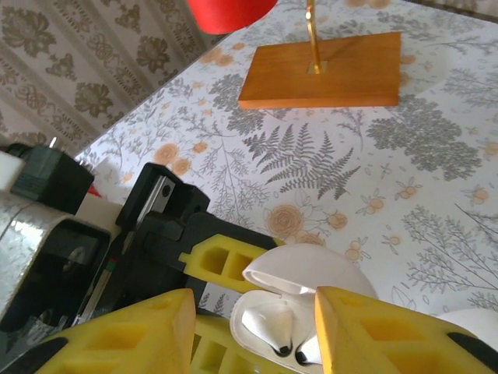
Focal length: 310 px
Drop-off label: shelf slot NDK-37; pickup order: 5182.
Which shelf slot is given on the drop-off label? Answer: Shelf slot NDK-37
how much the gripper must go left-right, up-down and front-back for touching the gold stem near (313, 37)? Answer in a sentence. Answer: In the end effector's own frame, reaching the gold stem near (313, 37) takes a move of 8.0 cm to the right, 8.2 cm up and 35.8 cm forward.
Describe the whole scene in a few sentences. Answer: A tabletop covered with a pale, botanical-patterned cloth is seen from close up, with yellow gripper fingers at the bottom around an open white case holding earbuds. Black and silver equipment with yellow parts is on the left. At the top, a brass-colored rod rises from a wooden base near a red object, and patterned wallpaper is visible behind.
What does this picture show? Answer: It shows yellow gripper fingers near an open white earbud case on a table with a floral and fern pattern, with a wooden base and a red object farther back.
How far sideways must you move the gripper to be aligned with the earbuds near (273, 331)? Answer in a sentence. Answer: The lateral offset of the earbuds near (273, 331) from the gripper fingertips is 0.6 cm to the right.
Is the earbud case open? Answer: Yes, the case is open.
